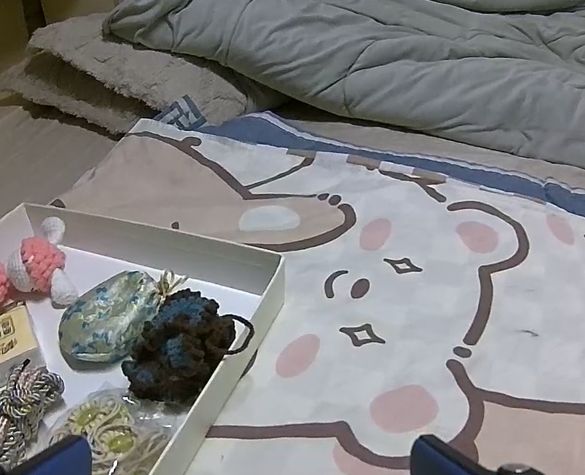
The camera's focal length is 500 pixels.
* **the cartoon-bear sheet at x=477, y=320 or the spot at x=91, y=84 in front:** The cartoon-bear sheet at x=477, y=320.
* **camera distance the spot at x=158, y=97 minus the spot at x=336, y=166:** 14.0 cm.
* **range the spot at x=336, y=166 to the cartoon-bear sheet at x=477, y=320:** 26.0 cm.
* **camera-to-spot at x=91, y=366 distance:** 35.8 cm.
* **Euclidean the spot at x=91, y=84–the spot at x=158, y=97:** 15.4 cm.
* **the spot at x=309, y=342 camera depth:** 37.5 cm.
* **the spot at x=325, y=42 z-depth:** 70.1 cm.
